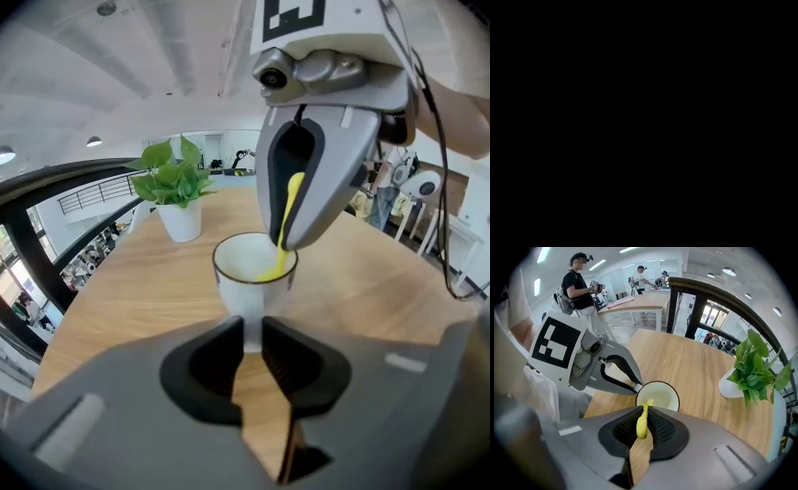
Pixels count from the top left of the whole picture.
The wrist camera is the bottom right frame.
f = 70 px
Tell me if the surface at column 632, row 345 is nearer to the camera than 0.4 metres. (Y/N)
Y.

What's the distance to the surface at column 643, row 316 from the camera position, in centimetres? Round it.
The estimated depth of the surface at column 643, row 316 from the camera is 201 centimetres.

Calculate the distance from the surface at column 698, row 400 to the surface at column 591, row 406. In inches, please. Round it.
The distance from the surface at column 698, row 400 to the surface at column 591, row 406 is 15 inches.

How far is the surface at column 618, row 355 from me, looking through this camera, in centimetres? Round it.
Along the camera's viewing axis, the surface at column 618, row 355 is 13 centimetres out.

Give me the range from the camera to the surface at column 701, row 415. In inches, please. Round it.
The range from the camera to the surface at column 701, row 415 is 6 inches.

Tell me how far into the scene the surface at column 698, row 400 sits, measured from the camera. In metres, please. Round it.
The surface at column 698, row 400 sits 0.19 metres from the camera.

